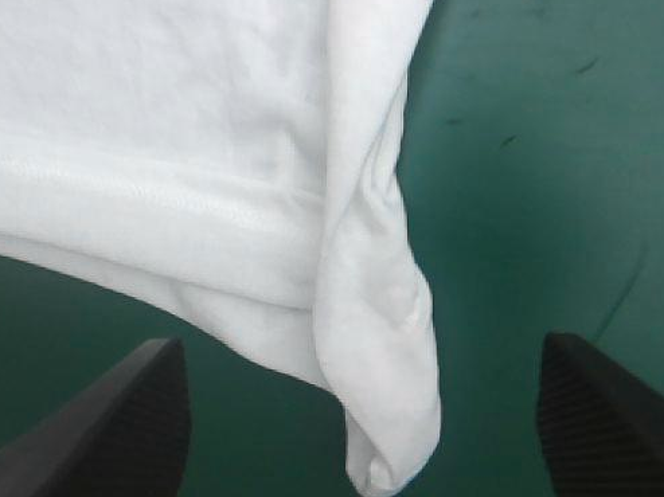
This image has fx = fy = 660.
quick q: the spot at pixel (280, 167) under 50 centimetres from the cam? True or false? True.
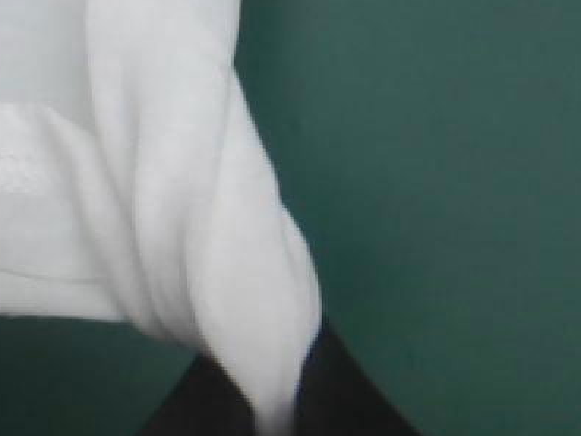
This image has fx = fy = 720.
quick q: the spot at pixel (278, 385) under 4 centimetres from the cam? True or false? False.
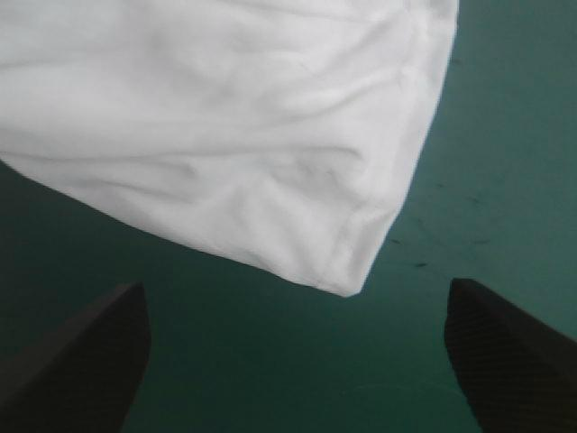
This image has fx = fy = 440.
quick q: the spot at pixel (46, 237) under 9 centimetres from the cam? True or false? False.
